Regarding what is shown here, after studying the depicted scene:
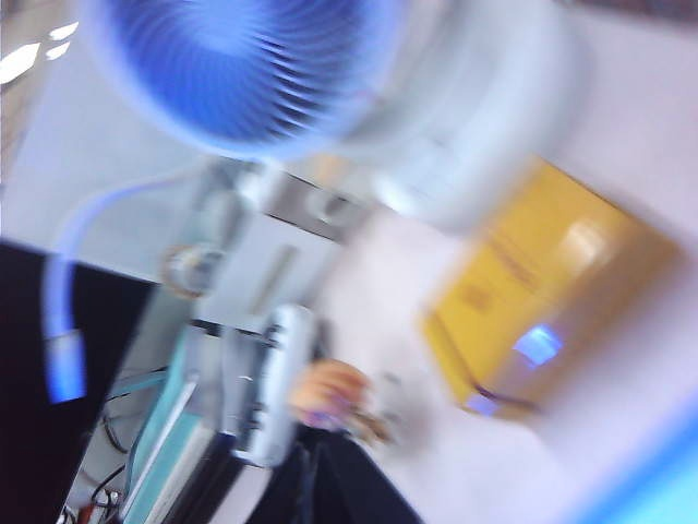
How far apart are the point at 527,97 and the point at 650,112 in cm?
7.6

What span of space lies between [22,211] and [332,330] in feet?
1.719

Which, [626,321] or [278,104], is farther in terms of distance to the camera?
[278,104]

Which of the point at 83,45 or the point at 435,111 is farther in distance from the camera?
the point at 83,45

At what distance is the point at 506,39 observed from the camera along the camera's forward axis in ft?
1.228

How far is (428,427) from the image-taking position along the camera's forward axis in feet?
1.249

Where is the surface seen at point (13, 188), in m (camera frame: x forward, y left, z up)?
(0.735, 0.505, 0.106)

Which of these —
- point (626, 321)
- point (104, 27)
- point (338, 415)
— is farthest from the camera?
point (338, 415)

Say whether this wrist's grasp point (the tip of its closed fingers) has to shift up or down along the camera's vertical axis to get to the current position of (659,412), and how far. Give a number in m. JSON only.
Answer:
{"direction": "down", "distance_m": 0.037}

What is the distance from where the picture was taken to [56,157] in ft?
2.416

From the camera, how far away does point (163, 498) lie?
0.728 m

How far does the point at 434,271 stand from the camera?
442 millimetres

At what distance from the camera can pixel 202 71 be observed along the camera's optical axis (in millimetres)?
326

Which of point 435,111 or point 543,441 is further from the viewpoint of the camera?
point 435,111

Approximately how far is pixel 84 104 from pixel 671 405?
30.87 inches

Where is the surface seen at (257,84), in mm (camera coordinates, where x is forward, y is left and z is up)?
(326, 64, 115)

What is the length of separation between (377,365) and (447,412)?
11.4 centimetres

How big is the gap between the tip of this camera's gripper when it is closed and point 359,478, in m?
0.369

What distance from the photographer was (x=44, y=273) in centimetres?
57.8

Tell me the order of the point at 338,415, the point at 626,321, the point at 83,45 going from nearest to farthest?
1. the point at 626,321
2. the point at 338,415
3. the point at 83,45

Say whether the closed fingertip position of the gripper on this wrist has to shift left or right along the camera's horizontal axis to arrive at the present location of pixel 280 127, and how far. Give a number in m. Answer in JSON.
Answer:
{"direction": "left", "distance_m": 0.042}

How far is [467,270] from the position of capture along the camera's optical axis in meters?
0.306

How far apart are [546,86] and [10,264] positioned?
579 mm

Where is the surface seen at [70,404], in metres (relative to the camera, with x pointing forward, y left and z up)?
(0.677, 0.387, -0.196)

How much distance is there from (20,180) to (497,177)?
706 millimetres

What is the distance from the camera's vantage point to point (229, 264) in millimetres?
614

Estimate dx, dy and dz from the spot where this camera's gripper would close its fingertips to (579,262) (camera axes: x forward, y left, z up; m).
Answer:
(0.146, -0.118, 0.036)
